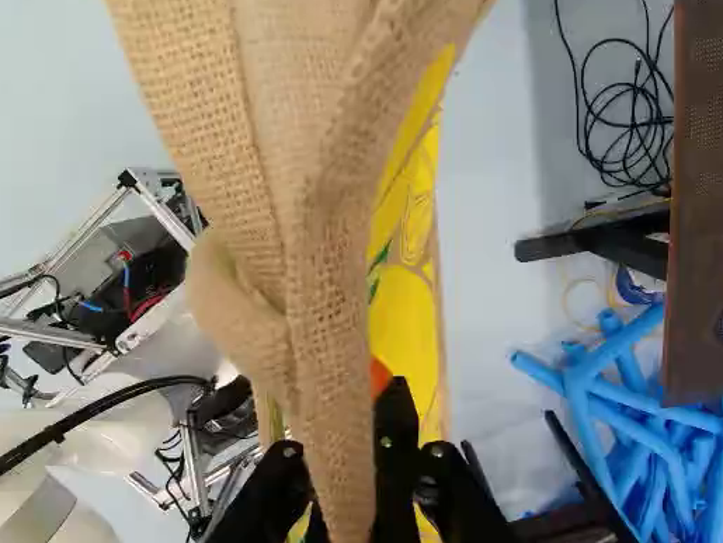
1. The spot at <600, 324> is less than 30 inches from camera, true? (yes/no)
No
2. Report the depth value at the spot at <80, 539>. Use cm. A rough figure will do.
That's 26 centimeters.
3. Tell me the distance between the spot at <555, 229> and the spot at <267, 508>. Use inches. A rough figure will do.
That's roughly 48 inches.
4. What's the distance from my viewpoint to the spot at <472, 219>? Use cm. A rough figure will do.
The camera is 110 centimeters from the spot at <472, 219>.
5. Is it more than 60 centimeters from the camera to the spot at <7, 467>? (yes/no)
No
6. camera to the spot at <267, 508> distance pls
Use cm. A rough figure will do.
It's about 10 centimeters away.
